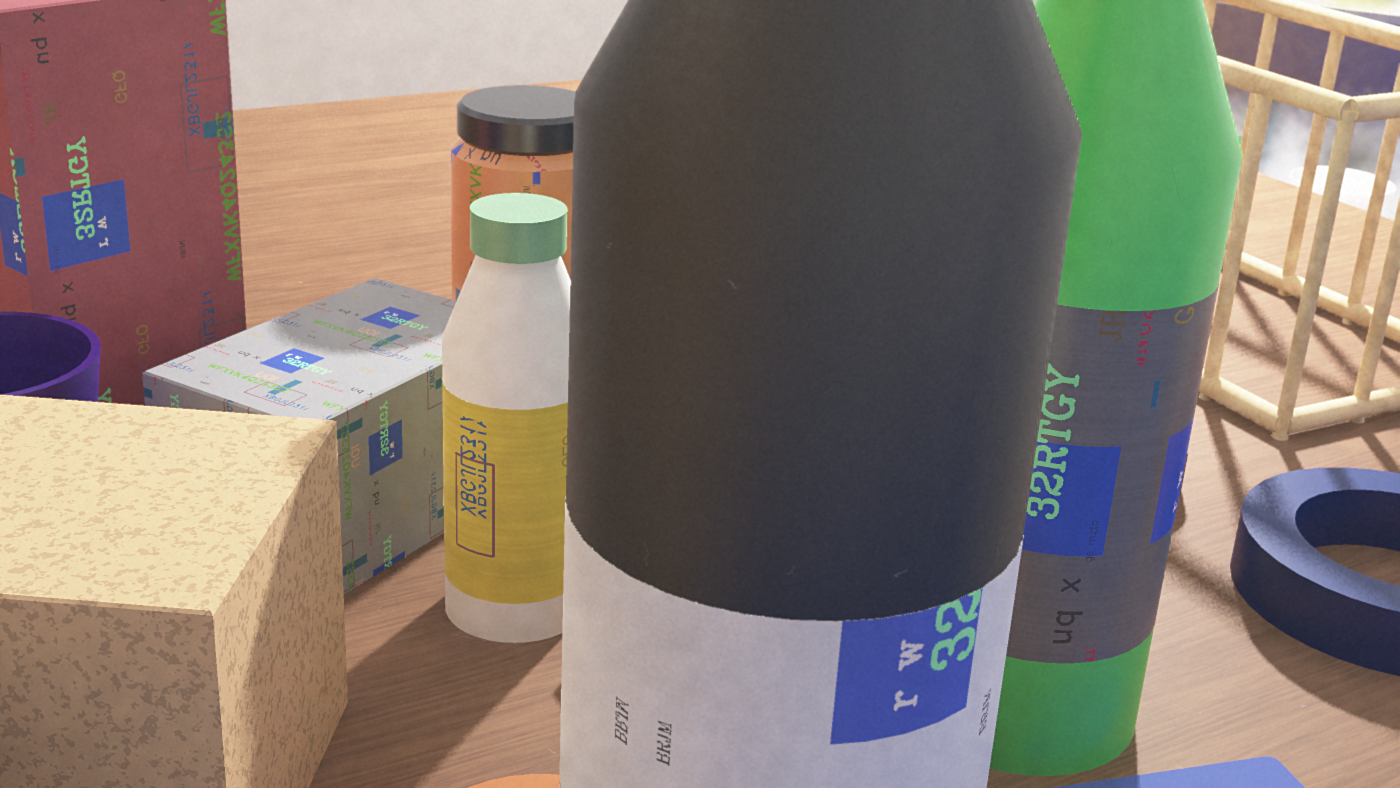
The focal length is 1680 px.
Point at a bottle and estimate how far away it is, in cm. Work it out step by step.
Location: (507, 423)
Edges: (499, 641), (508, 193)
Span in the image = sqrt((508 - 499)**2 + (641 - 193)**2) = 448 px
Actual span ~ 14.8 cm
Distance from the camera = focal length * actual span / span in the image = 1680 * 14.8 / 448 = 55.5 cm
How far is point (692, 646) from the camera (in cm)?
29.2
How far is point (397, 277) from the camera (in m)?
0.864
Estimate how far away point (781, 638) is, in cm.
28.6
